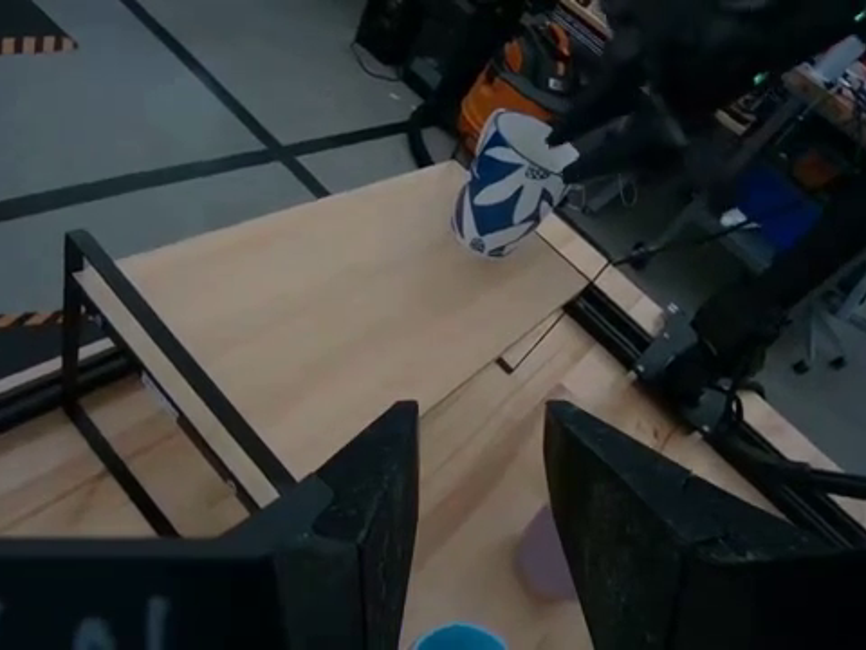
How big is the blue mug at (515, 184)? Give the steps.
Actual size ≈ 12.6 cm
Endpoints: (489, 258), (538, 120)
Size in pixels = √((538 - 489)² + (258 - 120)²) = 146 px
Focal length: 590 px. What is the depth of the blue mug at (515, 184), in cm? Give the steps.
Depth = focal length × actual size / size in pixels = 590 × 12.6 / 146 = 50.9 cm
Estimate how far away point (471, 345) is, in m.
0.45
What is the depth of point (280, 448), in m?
0.33
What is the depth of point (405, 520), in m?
0.09
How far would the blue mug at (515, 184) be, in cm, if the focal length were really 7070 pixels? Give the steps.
Depth = focal length × actual size / size in pixels = 7070 × 12.6 / 146 = 610.2 cm
